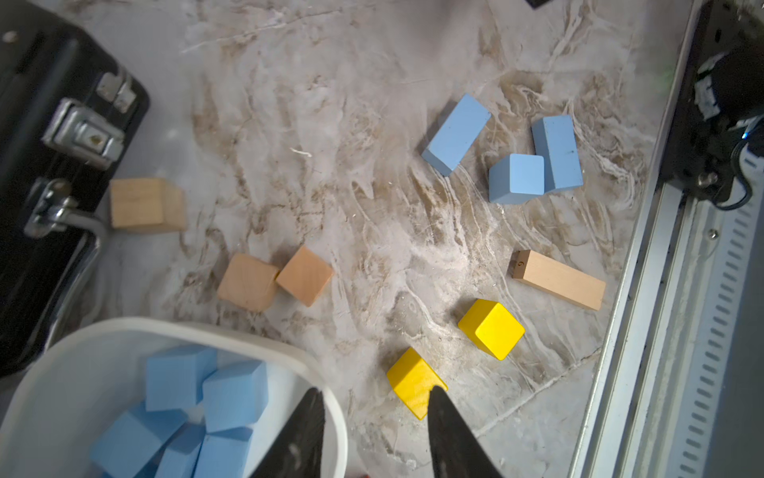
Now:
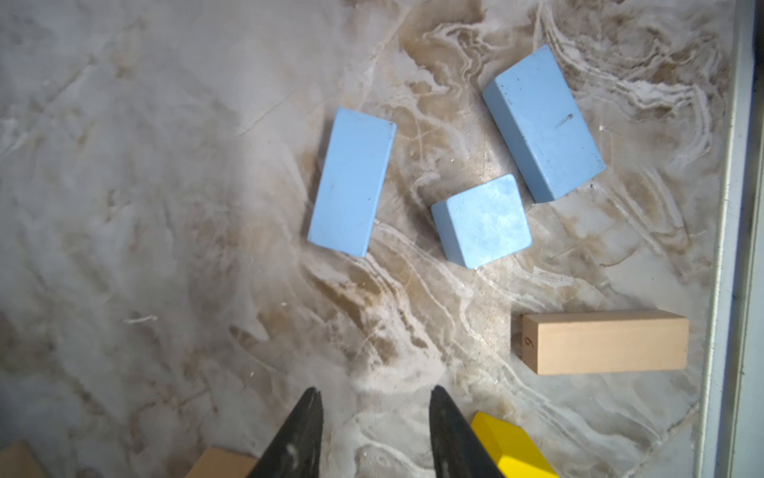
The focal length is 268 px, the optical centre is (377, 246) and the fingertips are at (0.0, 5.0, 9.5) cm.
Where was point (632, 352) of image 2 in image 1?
[574, 288]
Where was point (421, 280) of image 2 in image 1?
[471, 206]
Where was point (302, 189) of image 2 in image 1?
[424, 127]
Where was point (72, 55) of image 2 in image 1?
[331, 2]
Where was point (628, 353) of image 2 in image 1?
[572, 287]
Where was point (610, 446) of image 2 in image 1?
[547, 356]
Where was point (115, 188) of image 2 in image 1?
[321, 75]
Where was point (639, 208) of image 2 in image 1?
[593, 221]
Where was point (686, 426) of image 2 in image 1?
[591, 361]
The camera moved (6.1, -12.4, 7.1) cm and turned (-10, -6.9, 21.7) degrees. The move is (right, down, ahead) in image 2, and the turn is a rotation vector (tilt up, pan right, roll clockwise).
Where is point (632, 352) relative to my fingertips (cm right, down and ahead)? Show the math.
In image 1: (574, 288)
Lens distortion: small
Without the rotation = (574, 288) rotated by (10, 6.9, -21.7) degrees = (624, 153)
Parallax in y = 153 - 352 = -199 px
Pixels from centre = 153 - 246 = -93 px
Depth = (focal length · move down - pixels from centre · move ahead) / parallax = (268 · (-12.4) - (-93) · 7.1) / (-199) = (-3323.2 - (-660.3)) / (-199) = -2662.9 / (-199) = 13.4 cm
Right of the camera ≈ 12.8 cm
Down from the camera ≈ 5.0 cm
From the fingertips = (right, down, depth) - fingertips = (12.8, 5.0, 13.4) - (0.0, 5.0, 9.5) = (12.8, 0.0, 3.9) cm
If I closed now, would that point be between the fingertips? no
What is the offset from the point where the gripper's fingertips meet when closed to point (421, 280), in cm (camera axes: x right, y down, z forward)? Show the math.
In image 1: (471, 206)
Lens distortion: small
Without the rotation = (471, 206) rotated by (10, 6.9, -21.7) degrees = (481, 112)
Parallax in y = 112 - 280 = -168 px
Pixels from centre = 112 - 246 = -134 px
Depth = (focal length · move down - pixels from centre · move ahead) / parallax = (268 · (-12.4) - (-134) · 7.1) / (-168) = (-3323.2 - (-951.4)) / (-168) = -2371.8 / (-168) = 14.1 cm
Right of the camera = (x - centre x) · depth / focal length = (421 - 377) · 14.1 / 268 = 2.3 cm
Down from the camera = (y - centre y) · depth / focal length = (280 - 246) · 14.1 / 268 = 1.8 cm
From the fingertips = (right, down, depth) - fingertips = (2.3, 1.8, 14.1) - (0.0, 5.0, 9.5) = (2.3, -3.2, 4.6) cm
If I closed now, would that point be between the fingertips? no
